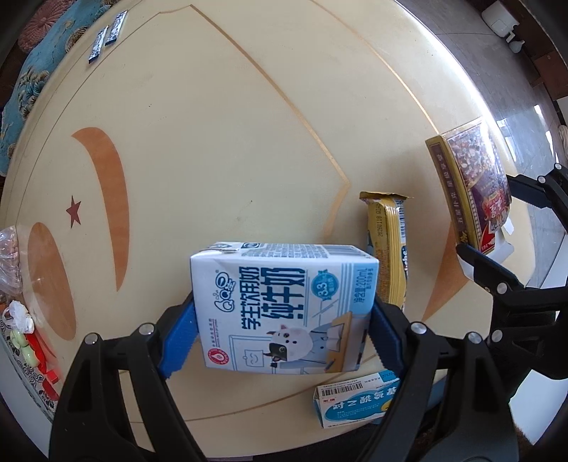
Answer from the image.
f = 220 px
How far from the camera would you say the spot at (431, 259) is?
14.5 centimetres.

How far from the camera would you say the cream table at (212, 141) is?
14.6 centimetres.

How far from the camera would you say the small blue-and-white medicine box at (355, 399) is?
13.5 centimetres.

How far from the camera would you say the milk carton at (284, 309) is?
8.6 centimetres.

